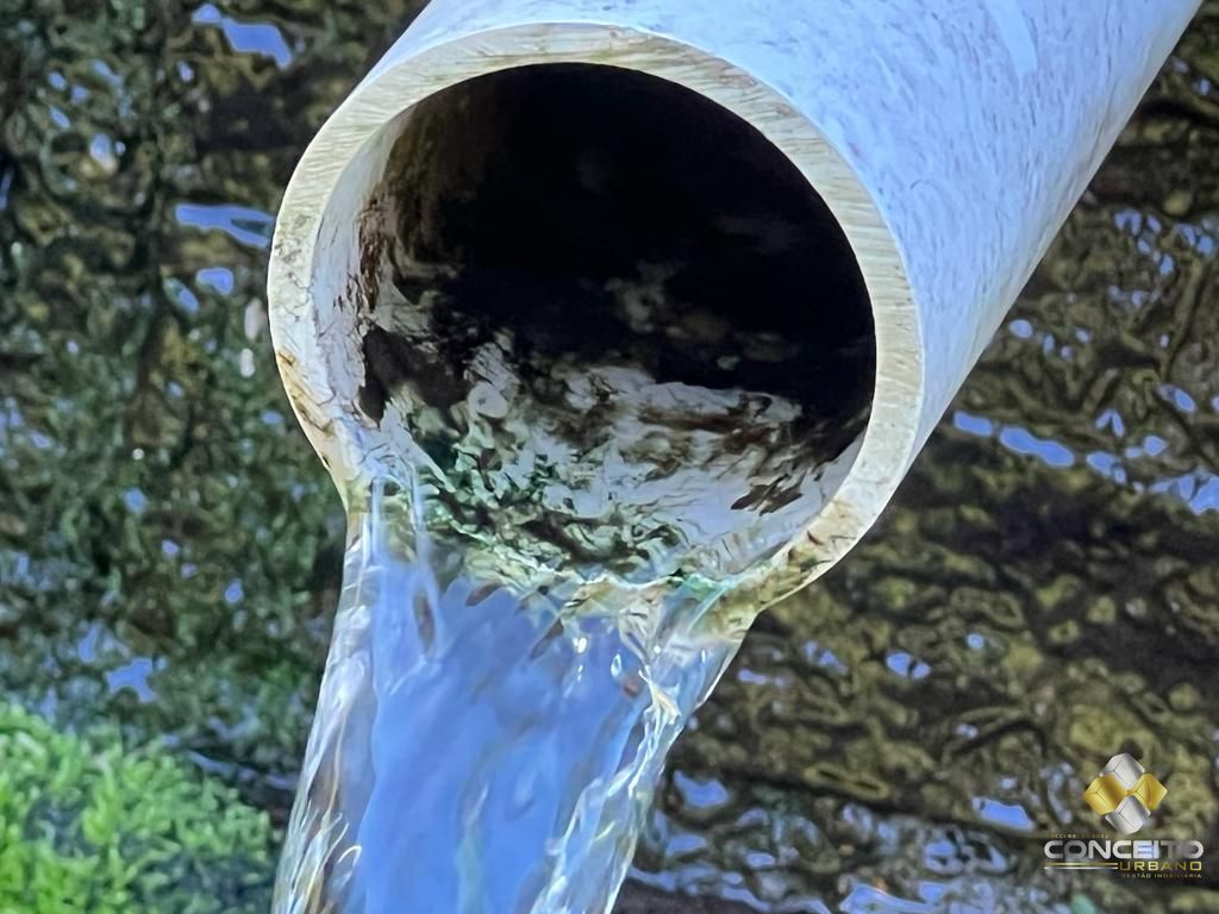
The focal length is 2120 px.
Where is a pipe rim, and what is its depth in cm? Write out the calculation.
Pixel: (677, 70)
Edges: (312, 144), (921, 363)
Span in the image = √((921 − 312)² + (363 − 144)²) = 647 px
Actual span ≈ 10.8 cm
Depth = focal length × actual span ÷ span in the image = 2120 × 10.8 ÷ 647 = 35.4 cm
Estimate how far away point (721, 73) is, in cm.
33.1
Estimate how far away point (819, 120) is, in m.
0.331
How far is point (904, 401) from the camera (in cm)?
35.3
